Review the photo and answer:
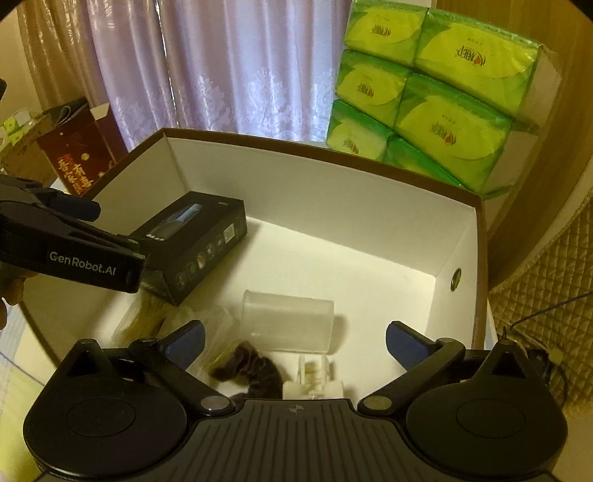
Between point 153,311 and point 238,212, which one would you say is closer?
point 153,311

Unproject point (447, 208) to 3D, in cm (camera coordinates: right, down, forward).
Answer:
(12.6, -3.9, 20.4)

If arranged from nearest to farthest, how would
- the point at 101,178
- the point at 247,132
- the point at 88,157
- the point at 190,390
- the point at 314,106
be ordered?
the point at 190,390, the point at 101,178, the point at 88,157, the point at 314,106, the point at 247,132

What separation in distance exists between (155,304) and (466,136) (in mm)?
336

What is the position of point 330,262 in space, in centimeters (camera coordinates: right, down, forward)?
(3.6, 0.7, 29.4)

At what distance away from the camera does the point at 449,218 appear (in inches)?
8.26

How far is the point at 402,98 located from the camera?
0.261 m

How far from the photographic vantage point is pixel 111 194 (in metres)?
0.242

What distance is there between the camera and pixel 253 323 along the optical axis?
0.738 feet

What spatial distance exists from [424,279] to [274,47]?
1.142m

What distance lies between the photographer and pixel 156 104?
109.7 cm

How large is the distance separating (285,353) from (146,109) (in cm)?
143.3

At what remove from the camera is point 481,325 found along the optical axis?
12.8cm

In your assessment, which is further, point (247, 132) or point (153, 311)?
point (247, 132)

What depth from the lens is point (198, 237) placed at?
240mm

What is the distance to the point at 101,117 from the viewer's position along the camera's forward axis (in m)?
0.276

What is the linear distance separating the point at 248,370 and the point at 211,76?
1282 millimetres

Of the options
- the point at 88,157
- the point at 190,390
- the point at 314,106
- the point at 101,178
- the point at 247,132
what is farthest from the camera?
the point at 247,132

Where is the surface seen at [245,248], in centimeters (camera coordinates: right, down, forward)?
(-5.7, -0.8, 30.9)

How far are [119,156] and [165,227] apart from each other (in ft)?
0.668

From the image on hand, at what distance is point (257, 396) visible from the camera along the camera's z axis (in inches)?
7.32

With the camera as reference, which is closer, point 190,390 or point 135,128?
point 190,390

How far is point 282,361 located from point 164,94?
1.330 metres
